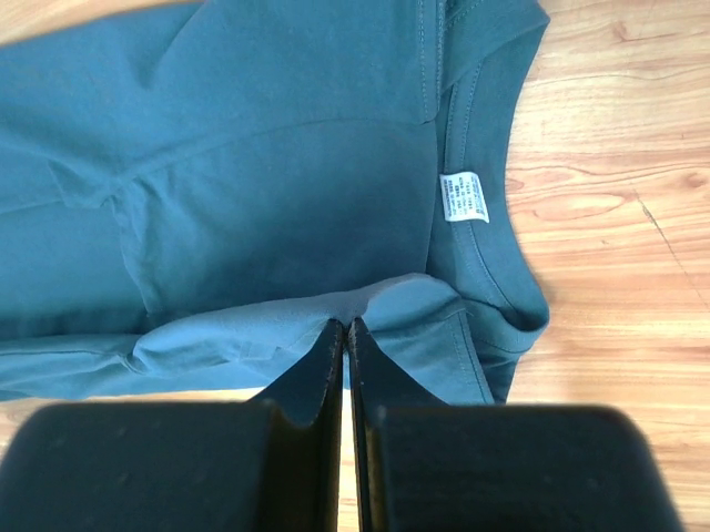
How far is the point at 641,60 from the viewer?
0.189 metres

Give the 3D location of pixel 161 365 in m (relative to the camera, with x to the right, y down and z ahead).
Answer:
(-0.137, 0.073, 0.309)

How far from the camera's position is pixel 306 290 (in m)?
0.287

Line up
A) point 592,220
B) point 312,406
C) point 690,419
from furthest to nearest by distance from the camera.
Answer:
point 690,419, point 592,220, point 312,406

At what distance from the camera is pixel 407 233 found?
0.251m

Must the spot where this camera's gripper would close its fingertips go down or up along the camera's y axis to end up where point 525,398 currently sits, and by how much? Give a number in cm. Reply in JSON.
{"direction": "down", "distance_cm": 7.6}

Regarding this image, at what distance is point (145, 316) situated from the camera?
1.091 ft

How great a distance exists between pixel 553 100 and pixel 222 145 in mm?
176

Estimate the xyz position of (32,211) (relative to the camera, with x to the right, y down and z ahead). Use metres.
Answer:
(-0.228, -0.038, 0.305)

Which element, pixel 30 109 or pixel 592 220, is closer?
pixel 592 220

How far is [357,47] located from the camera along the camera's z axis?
206 millimetres

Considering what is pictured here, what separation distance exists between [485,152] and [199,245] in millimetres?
190

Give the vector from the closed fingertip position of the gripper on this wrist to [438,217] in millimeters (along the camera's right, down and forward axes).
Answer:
(51, -47, 95)

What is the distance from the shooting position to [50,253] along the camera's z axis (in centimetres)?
32.3

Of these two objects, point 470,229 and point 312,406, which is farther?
point 470,229

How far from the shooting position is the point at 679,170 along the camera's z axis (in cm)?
20.9

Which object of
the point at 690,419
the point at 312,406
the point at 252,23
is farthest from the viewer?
the point at 690,419

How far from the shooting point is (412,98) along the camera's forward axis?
0.680 feet

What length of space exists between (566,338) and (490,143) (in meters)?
0.139

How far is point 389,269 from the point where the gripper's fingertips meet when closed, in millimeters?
119

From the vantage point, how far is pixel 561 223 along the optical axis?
235mm

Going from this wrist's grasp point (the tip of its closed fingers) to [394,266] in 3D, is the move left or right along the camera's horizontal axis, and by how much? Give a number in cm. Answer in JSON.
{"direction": "right", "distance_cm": 2.8}

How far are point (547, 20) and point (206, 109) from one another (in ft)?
0.570

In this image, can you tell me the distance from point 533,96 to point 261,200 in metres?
0.158

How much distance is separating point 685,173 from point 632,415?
175mm

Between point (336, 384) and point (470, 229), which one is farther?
point (470, 229)

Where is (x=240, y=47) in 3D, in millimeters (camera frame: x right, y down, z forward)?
(-56, -110, 216)
